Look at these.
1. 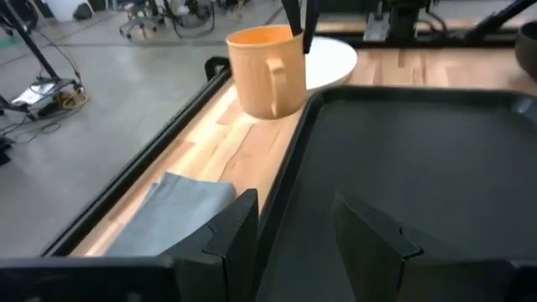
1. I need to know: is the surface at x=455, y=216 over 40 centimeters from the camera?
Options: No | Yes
No
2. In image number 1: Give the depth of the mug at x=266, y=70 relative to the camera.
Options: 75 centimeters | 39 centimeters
39 centimeters
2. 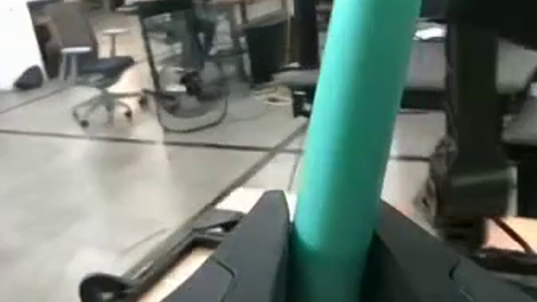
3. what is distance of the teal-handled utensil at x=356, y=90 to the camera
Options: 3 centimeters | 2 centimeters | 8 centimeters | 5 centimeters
8 centimeters
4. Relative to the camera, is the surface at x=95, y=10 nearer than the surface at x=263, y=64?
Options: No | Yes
No
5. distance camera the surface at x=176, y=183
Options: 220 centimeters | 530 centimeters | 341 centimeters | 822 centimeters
341 centimeters
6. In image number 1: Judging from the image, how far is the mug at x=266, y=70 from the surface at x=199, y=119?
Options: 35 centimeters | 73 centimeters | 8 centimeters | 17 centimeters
17 centimeters
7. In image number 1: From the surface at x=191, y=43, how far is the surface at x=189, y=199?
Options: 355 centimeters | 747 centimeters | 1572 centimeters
355 centimeters
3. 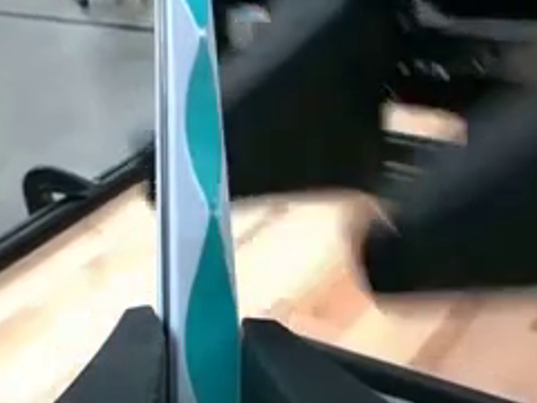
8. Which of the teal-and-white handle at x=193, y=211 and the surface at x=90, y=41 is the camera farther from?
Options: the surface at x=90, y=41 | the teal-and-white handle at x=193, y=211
the surface at x=90, y=41
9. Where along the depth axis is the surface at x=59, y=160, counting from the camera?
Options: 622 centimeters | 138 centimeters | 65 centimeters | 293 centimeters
293 centimeters
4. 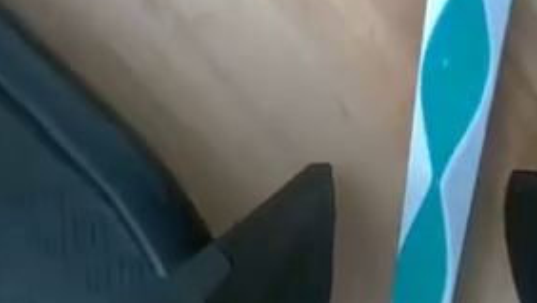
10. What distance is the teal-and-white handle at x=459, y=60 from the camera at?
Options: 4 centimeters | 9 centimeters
9 centimeters
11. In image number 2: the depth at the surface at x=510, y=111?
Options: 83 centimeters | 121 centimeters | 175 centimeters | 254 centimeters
83 centimeters
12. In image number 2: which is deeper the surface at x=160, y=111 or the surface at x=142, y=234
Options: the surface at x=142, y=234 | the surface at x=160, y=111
the surface at x=160, y=111
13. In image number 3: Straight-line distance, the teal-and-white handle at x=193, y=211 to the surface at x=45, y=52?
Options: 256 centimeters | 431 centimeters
431 centimeters
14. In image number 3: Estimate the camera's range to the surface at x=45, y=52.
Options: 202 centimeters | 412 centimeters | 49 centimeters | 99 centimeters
412 centimeters
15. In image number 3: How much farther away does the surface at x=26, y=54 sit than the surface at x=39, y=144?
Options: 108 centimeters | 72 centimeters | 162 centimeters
108 centimeters
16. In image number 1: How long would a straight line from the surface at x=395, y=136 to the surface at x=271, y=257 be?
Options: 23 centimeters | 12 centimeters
23 centimeters
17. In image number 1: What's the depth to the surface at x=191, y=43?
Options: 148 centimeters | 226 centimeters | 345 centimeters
345 centimeters
